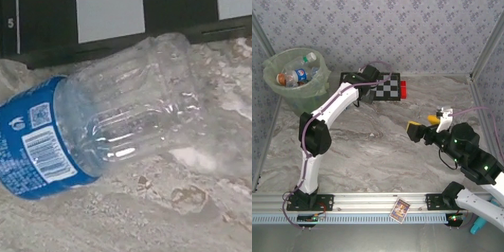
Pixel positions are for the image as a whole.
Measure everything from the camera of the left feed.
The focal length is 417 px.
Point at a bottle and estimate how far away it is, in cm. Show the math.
Location: (90, 128)
Endpoints: (57, 77), (96, 179)
Size in the image = sqrt((96 - 57)^2 + (179 - 77)^2) = 109 px
Real size: about 6.0 cm
Depth = focal length * real size / size in the image = 417 * 6.0 / 109 = 23.0 cm
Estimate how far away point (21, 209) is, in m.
0.287
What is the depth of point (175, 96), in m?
0.199
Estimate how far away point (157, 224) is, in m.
0.253
